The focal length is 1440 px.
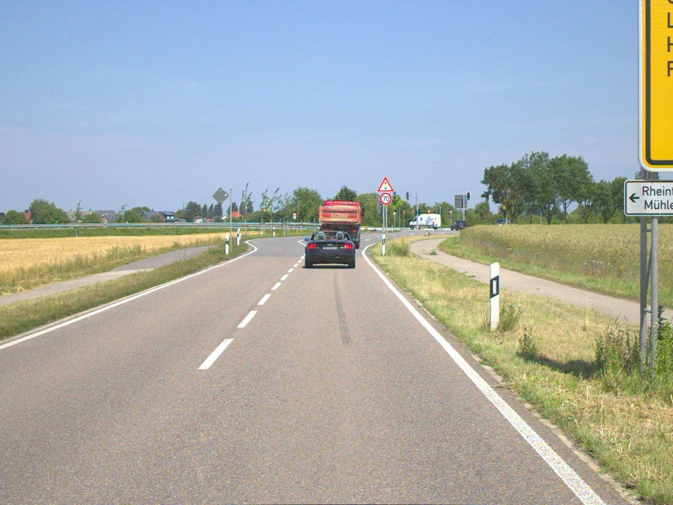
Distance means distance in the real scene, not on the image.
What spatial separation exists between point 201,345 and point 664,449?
9618 millimetres

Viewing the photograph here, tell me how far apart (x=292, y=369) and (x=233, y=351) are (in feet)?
7.78

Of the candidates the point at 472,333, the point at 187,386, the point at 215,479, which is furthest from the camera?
the point at 472,333

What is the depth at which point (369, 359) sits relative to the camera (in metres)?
16.5

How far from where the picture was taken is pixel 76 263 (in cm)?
6119

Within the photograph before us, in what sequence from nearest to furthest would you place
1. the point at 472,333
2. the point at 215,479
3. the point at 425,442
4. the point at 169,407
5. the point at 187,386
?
the point at 215,479, the point at 425,442, the point at 169,407, the point at 187,386, the point at 472,333

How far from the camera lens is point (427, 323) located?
22.4m

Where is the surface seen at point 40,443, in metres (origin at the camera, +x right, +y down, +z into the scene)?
(-2.09, 1.34, 10.21)

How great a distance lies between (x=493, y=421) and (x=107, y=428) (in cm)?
300

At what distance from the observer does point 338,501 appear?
797 cm

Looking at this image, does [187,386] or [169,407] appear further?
[187,386]

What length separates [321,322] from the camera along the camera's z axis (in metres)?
22.5

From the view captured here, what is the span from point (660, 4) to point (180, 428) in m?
5.88

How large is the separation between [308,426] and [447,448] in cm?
140

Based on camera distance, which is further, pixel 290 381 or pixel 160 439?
pixel 290 381

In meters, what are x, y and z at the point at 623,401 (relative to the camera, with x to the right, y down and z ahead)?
(2.45, 1.26, 12.26)

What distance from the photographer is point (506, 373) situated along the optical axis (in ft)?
49.6

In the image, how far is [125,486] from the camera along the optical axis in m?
8.54

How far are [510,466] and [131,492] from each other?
2497 millimetres

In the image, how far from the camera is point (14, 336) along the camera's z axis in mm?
20163

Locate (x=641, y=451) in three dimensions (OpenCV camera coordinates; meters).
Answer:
(2.04, 1.32, 9.62)

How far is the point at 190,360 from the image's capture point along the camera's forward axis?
53.6 ft

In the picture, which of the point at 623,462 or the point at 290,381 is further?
the point at 290,381
